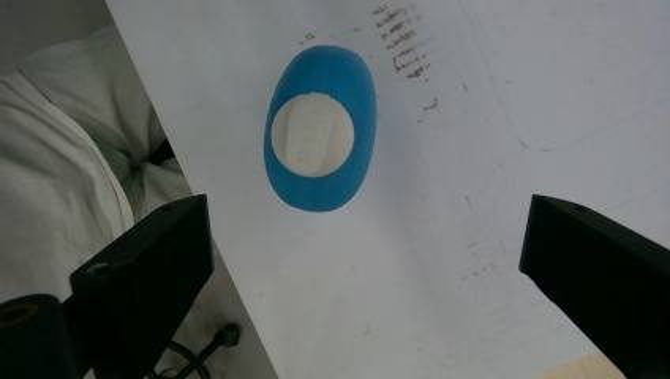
Teleop here, how wide is the white cap so I can set the jaws? [cm]
3.1 centimetres, roughly.
I want to know how far the white cap is from the camera. [cm]
Looks like 12.6 centimetres.
